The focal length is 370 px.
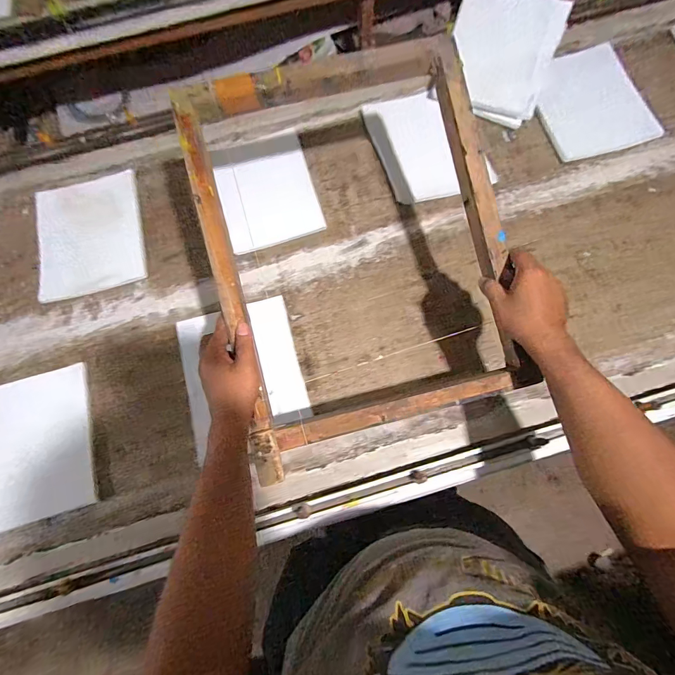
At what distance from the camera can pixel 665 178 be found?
2.509 feet

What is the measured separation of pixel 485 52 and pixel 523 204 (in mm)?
334

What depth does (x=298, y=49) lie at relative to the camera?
1.24 meters

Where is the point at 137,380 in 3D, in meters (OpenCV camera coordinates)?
(-0.368, 0.080, 0.689)

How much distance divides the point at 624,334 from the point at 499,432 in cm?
29.3

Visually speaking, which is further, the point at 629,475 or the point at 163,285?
the point at 163,285

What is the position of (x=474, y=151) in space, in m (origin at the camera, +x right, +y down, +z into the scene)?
(0.187, -0.254, 0.512)

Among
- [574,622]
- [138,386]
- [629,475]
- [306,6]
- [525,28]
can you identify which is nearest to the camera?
[574,622]

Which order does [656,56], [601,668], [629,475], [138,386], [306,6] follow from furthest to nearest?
[306,6] → [656,56] → [138,386] → [629,475] → [601,668]

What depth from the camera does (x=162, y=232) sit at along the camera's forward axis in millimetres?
786

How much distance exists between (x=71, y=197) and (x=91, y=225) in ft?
0.24

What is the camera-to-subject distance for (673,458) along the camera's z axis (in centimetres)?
34.2

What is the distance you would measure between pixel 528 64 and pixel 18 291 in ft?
3.74

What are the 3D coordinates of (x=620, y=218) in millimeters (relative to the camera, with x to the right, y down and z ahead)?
(558, -234, 739)

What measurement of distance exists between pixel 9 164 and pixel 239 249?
44.16 inches

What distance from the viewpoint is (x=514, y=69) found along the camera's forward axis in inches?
30.95

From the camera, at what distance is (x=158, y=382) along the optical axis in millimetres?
691

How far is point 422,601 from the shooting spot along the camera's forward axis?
1.111 feet

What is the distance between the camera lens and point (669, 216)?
2.452 feet

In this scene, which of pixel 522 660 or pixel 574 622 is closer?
pixel 522 660

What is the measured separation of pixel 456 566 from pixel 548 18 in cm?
100.3

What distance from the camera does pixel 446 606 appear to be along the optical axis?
0.33 m

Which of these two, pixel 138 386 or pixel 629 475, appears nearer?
pixel 629 475
